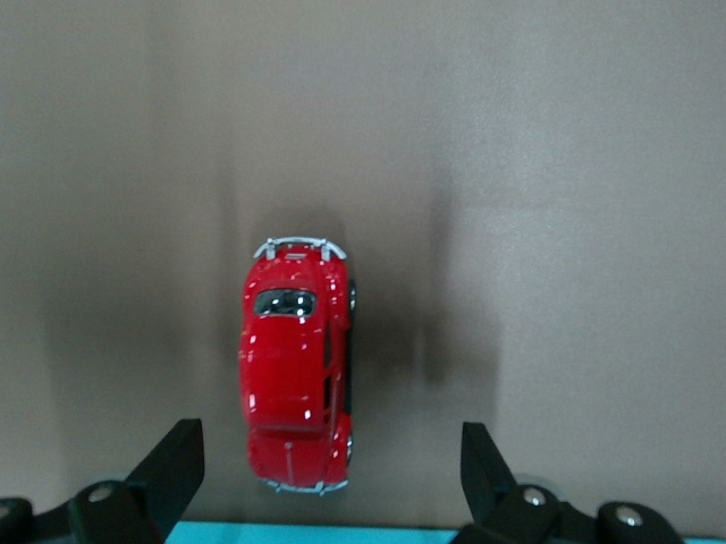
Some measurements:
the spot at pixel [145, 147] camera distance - 19.4 cm
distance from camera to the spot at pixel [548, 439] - 19.2 cm
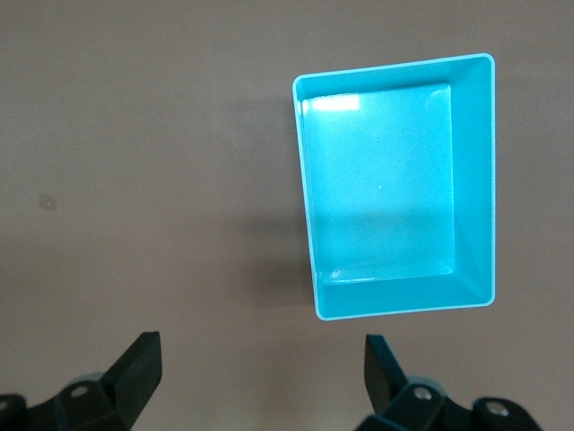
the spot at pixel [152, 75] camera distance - 51.7 cm
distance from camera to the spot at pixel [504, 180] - 52.7 cm
